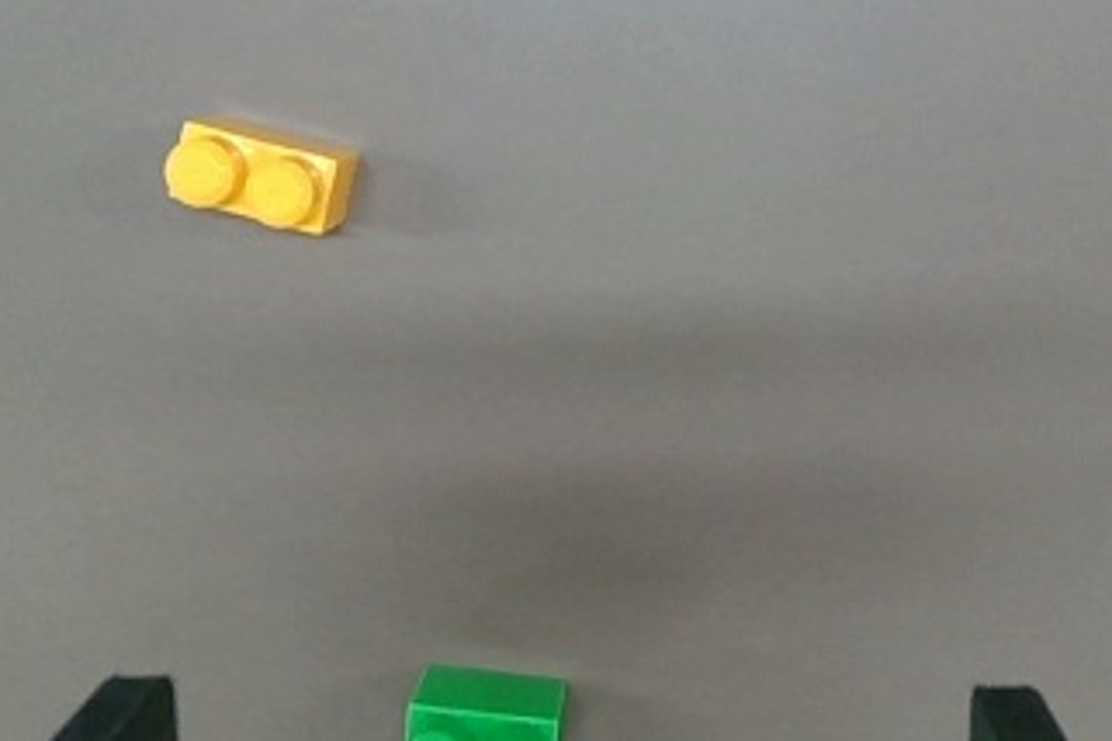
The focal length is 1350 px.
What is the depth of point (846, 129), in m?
0.558
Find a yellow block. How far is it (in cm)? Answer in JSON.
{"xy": [265, 174], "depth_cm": 51.5}
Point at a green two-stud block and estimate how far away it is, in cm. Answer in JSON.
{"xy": [483, 725], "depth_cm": 54.8}
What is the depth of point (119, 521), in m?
0.579
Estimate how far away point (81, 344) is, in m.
0.570
